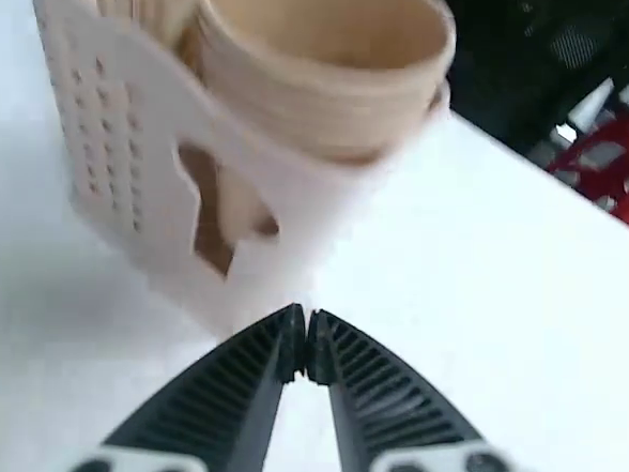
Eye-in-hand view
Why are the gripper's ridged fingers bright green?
The gripper's ridged fingers are not green; they are black.
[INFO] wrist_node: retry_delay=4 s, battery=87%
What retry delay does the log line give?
4 s
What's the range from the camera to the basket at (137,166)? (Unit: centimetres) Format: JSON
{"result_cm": 19.7}
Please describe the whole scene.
A pale pinkish container with cutouts and small holes stands on a white surface, holding tan round items that look like stacked cups. A black ridged gripper points toward it from the bottom of the view. The background at the upper right is dark, with something red at the edge, and the picture is a bit blurry.
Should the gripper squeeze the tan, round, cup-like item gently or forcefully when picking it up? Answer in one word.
Gently
